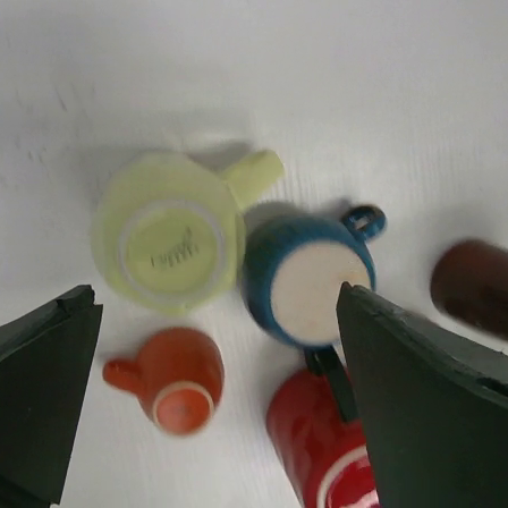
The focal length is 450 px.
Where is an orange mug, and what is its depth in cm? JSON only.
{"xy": [174, 377], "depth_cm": 27.2}
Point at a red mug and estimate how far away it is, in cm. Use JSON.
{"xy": [320, 448], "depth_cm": 27.0}
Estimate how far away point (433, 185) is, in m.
0.325
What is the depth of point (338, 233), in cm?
26.0
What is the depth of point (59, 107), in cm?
27.6
